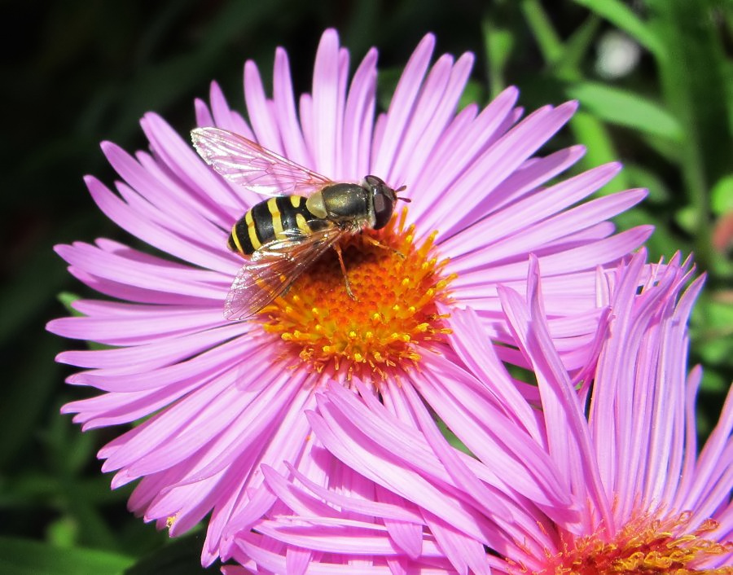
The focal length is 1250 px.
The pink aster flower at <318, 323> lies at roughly 7.3 cm from the camera.
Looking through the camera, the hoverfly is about 7.4 cm away.
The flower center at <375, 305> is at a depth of 7.4 cm.
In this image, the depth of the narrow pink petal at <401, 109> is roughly 7.7 cm.
